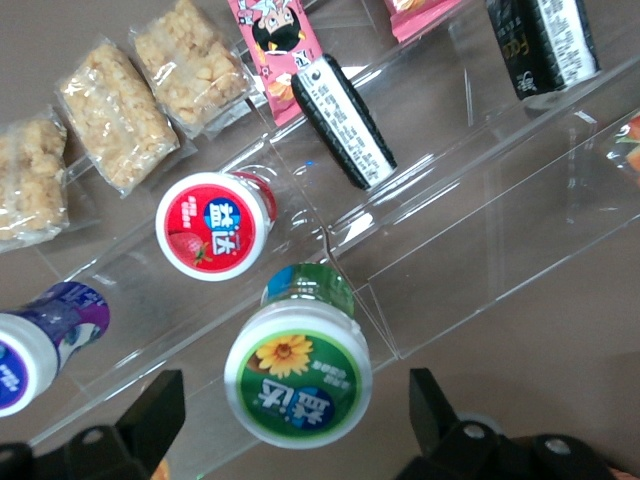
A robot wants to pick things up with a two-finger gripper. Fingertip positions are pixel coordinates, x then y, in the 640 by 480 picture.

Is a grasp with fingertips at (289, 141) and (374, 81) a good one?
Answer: Yes

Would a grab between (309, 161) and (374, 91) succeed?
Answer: Yes

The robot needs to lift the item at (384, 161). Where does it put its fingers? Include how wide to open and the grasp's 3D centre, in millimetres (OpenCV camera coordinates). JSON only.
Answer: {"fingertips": [[307, 154], [379, 105]], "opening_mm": 53, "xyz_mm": [12, -68, 237]}

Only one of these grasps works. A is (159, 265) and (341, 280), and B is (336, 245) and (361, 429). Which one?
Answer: B

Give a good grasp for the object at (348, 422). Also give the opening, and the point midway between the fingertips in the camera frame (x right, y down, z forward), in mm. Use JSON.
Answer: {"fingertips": [[214, 338], [389, 357]], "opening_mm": 76, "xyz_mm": [-9, 47, 167]}

